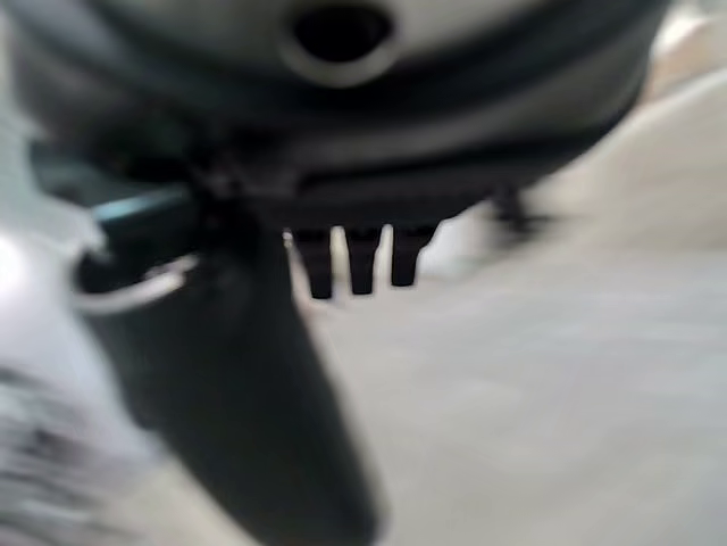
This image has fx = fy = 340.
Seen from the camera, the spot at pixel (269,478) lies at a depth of 3.4 inches.
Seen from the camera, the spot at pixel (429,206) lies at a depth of 2.6 inches.
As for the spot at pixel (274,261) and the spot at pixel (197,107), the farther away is the spot at pixel (274,261).
